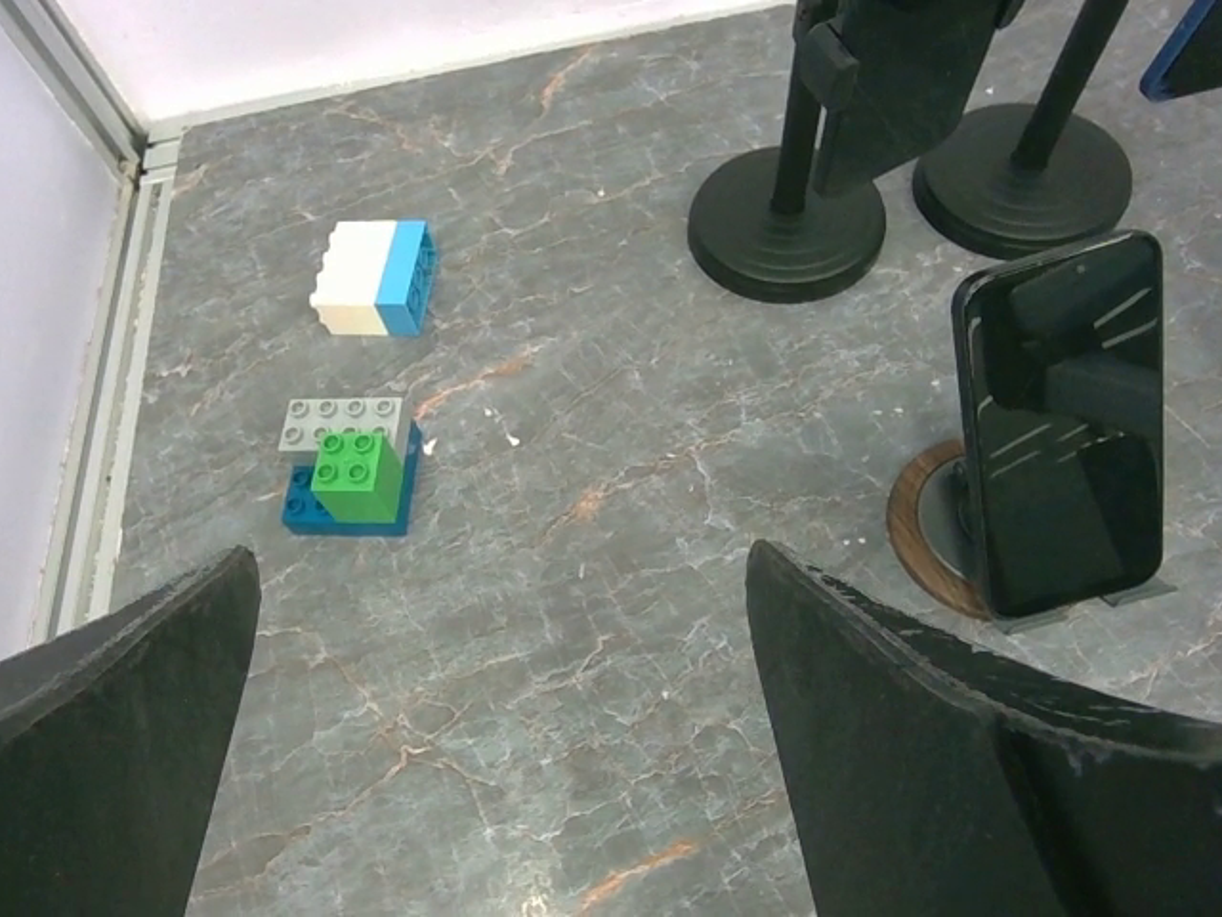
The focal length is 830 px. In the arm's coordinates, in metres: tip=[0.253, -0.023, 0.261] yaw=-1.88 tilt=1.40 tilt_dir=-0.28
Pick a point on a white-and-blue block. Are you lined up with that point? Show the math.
White-and-blue block: at (377, 279)
Spot straight below the gripper: (605, 779)
Offset right in the image ≈ -0.114 m
Offset up in the image ≈ 0.275 m
Image right, in the arm's axes = (cos(yaw), sin(yaw)) = (cos(-1.88), sin(-1.88)) = (-0.304, -0.953)
Image up, in the arm's axes = (-sin(yaw), cos(yaw)) = (0.953, -0.304)
Move = offset right × image right + offset up × image up = -0.114 × (-0.304, -0.953) + 0.275 × (0.953, -0.304) = (0.297, 0.025) m
Goal = tip + move = (0.253, -0.023) + (0.297, 0.025) = (0.550, 0.002) m
Distance to move = √(0.297² + 0.025²) = 0.298 m
Lined up (within 0.02 m)? 0.298 ≥ 0.02, so no
